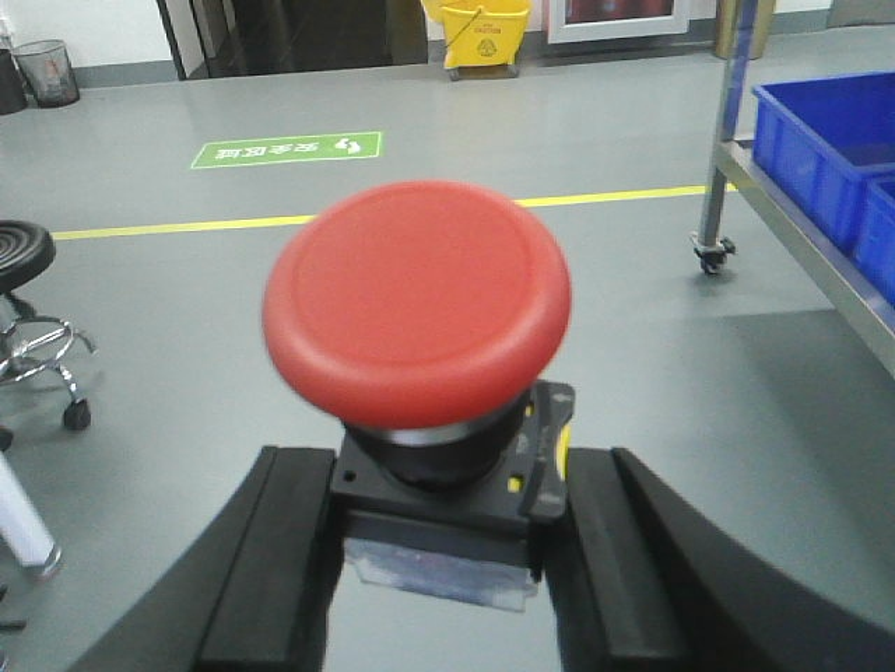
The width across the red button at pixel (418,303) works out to 0.040 m.
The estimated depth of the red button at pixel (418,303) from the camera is 0.088 m.
